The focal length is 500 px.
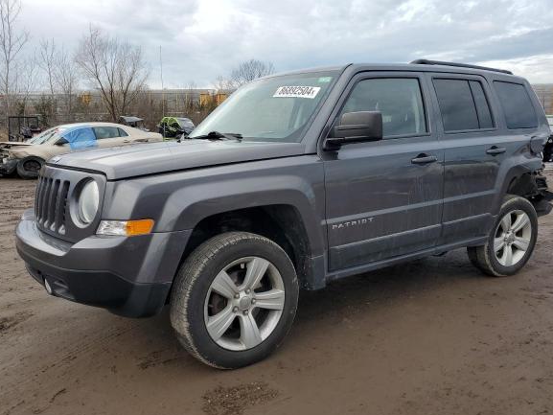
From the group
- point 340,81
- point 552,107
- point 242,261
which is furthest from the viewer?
point 552,107

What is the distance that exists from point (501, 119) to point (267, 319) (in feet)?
10.3

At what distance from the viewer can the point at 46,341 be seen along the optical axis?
145 inches

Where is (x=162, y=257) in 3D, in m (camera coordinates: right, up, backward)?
(-0.65, -0.28, -2.86)

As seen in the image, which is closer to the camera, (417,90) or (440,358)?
(440,358)

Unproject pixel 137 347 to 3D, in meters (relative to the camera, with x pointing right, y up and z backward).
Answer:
(-0.98, -0.99, -3.55)

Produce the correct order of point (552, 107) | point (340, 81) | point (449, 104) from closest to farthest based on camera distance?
point (340, 81) < point (449, 104) < point (552, 107)

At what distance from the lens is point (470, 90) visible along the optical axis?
4.63 meters

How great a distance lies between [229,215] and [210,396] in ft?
3.69

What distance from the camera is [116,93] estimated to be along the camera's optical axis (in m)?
34.0

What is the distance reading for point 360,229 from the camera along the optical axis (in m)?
3.66

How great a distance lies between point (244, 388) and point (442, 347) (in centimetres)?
143

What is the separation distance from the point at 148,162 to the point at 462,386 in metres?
2.27

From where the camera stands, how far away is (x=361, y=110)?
12.6 feet

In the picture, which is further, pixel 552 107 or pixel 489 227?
pixel 552 107

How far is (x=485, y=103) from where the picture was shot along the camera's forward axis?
4.75m

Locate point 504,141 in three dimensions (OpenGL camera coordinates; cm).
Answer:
(216, 63, -473)

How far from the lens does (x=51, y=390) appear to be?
3.01 meters

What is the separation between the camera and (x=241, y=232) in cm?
323

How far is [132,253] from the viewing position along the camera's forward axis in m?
2.79

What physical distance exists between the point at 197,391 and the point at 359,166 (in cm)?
187

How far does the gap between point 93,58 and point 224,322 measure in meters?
33.7

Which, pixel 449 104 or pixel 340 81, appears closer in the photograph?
pixel 340 81
